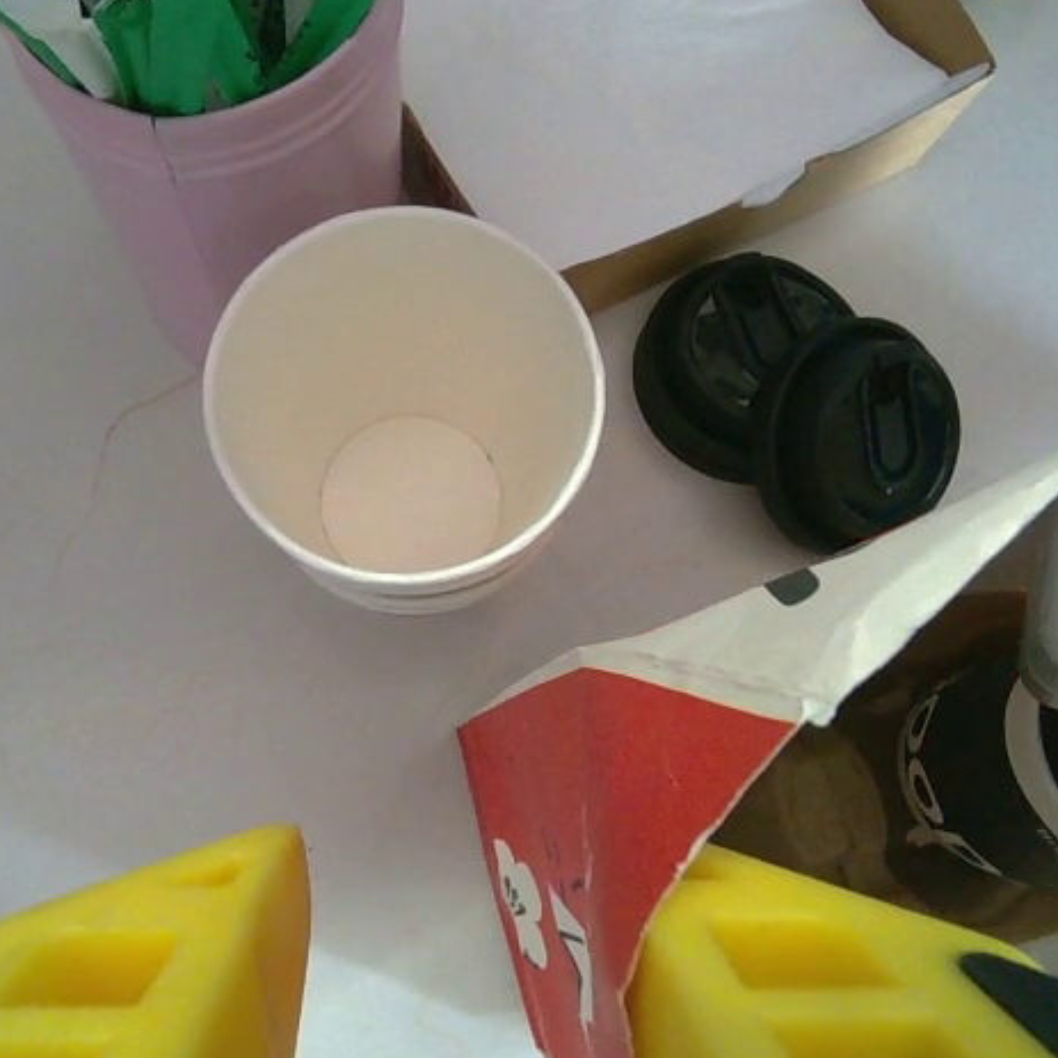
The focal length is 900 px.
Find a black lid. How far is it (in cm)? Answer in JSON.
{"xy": [855, 417], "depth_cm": 31.2}
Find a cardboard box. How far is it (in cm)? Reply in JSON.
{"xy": [926, 21], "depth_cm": 35.8}
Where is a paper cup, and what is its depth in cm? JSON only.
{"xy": [403, 375], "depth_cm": 27.2}
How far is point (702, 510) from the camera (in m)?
0.35
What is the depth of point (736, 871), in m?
0.08
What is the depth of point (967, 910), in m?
0.27
